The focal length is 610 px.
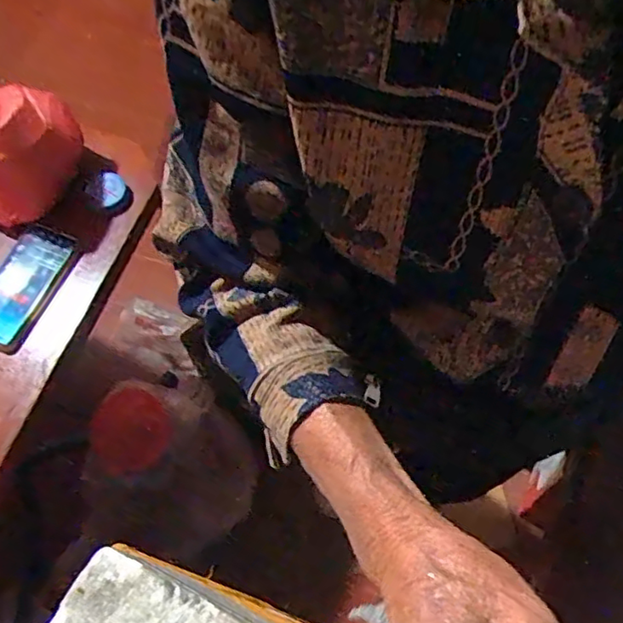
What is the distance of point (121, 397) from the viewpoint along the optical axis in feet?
2.895

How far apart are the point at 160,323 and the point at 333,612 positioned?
28.03 inches

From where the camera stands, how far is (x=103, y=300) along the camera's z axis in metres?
0.804

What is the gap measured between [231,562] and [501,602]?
0.968m

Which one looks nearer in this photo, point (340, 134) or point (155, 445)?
point (340, 134)

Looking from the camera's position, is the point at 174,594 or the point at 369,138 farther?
the point at 174,594

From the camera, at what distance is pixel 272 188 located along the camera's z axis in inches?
11.93

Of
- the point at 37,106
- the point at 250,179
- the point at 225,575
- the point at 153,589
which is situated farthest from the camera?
the point at 225,575

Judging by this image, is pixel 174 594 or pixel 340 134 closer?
pixel 340 134

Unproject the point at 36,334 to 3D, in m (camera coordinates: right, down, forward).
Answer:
(-0.343, 0.029, 0.761)

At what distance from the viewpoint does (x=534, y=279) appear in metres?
0.252

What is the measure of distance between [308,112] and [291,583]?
43.34 inches

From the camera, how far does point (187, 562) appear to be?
1.005 meters

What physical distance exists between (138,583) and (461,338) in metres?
0.294

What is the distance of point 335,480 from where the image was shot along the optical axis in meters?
0.280

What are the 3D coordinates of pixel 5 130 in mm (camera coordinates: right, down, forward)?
(-359, -210, 740)

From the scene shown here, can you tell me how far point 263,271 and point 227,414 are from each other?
2.473 feet

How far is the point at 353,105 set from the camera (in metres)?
0.240

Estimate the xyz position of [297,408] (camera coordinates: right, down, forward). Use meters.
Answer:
(-0.007, 0.049, 0.304)

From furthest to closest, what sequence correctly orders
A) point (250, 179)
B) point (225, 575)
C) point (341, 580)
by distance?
point (341, 580) > point (225, 575) > point (250, 179)

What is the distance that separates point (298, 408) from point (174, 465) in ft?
2.353

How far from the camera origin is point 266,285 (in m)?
0.337

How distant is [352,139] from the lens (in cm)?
24.9
